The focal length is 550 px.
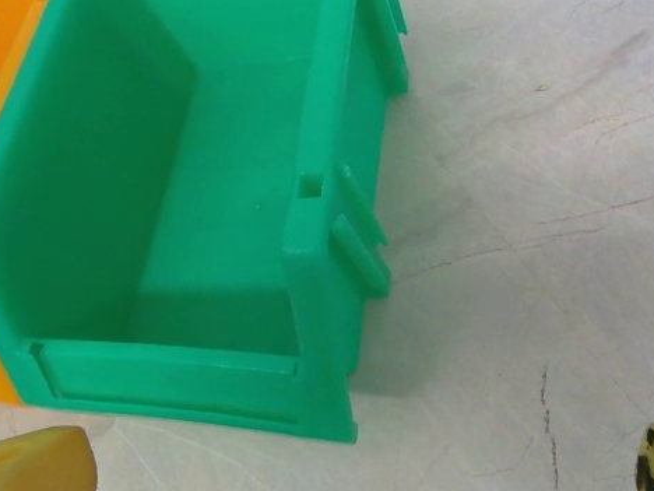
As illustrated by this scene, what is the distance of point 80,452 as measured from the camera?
0.302 feet

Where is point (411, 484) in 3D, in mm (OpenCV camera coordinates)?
(27, 76, 173)

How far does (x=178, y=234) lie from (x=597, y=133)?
17.4cm

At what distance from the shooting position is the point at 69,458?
0.089 m

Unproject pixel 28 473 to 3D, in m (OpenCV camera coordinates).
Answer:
(-0.042, 0.032, 0.079)

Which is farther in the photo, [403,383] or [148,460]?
[148,460]

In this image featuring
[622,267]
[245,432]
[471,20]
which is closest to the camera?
[622,267]

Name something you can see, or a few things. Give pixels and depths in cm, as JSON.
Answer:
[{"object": "green bin", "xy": [336, 161], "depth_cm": 13.9}]

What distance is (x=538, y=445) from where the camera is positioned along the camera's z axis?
0.165m

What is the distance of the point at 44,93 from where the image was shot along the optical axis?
0.192 meters

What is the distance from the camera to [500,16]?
0.234 m

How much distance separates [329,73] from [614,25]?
138 millimetres

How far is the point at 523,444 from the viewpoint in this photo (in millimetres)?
167

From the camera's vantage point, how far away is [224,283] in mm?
224

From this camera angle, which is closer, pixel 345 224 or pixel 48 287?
pixel 345 224

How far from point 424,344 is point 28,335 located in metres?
0.132

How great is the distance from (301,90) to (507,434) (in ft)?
0.552

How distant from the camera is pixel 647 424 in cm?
15.7
